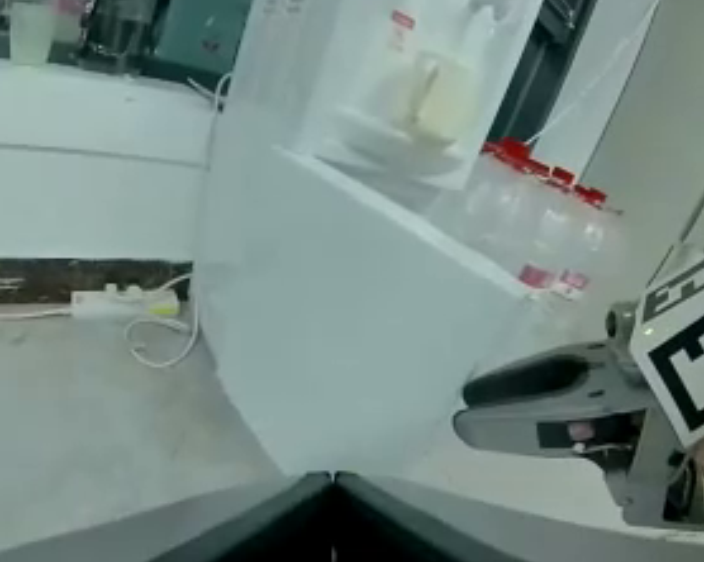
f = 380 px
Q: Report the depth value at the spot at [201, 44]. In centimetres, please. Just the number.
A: 86.8
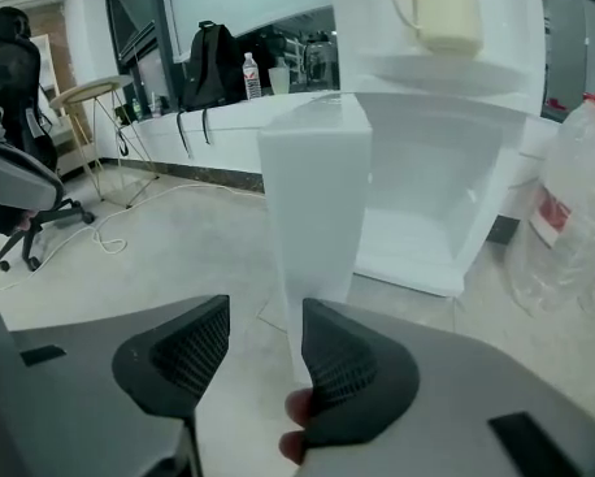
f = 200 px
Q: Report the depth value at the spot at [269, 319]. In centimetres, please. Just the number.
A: 41.6
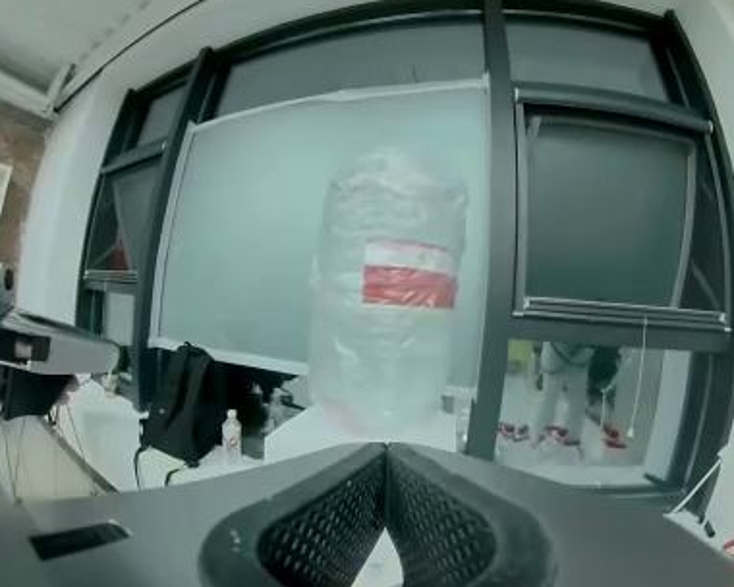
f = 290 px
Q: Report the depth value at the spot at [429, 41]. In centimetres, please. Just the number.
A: 113.7
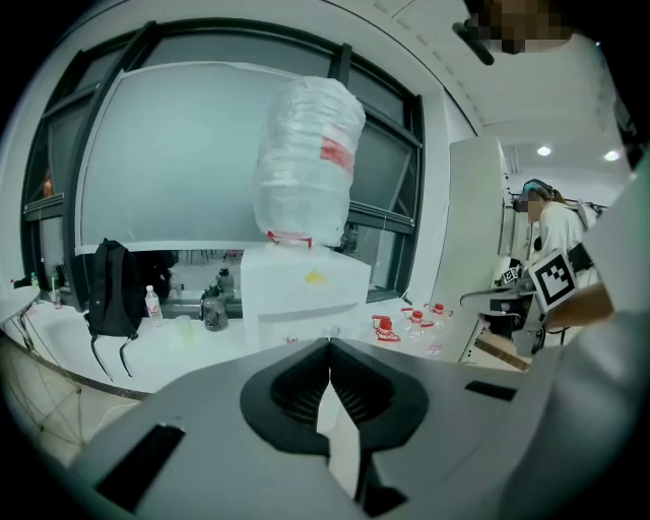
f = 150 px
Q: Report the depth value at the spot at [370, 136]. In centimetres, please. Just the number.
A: 101.1
